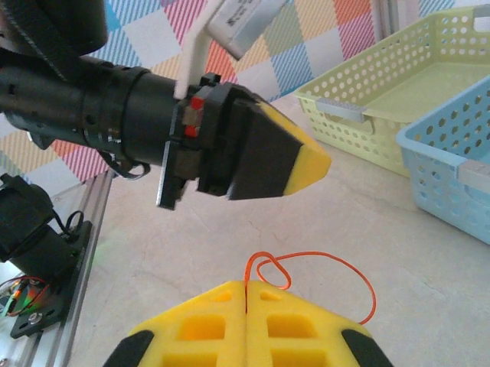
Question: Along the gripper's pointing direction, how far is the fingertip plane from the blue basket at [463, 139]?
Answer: 21.0 centimetres

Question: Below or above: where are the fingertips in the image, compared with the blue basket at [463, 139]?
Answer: below

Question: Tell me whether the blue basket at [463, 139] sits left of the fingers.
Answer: nope

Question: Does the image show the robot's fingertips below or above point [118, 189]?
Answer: below

